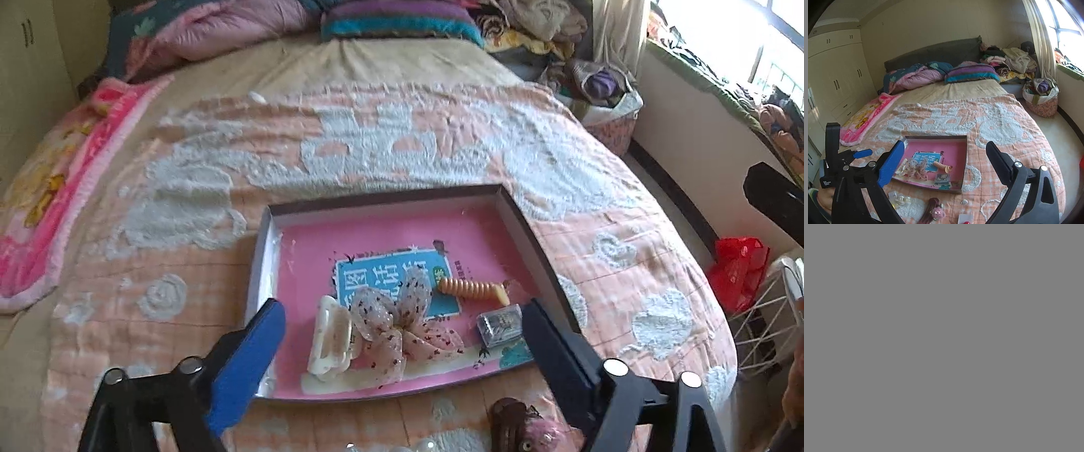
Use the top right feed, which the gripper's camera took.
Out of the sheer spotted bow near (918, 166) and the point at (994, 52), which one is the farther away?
The point at (994, 52).
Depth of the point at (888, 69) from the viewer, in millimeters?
About 2055 mm.
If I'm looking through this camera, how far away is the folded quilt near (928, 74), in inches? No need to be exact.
About 51 in.
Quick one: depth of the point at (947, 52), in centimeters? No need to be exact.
About 178 cm.
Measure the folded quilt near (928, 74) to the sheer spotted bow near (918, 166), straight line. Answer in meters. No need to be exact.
About 1.20 m.
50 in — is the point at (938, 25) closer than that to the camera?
No.
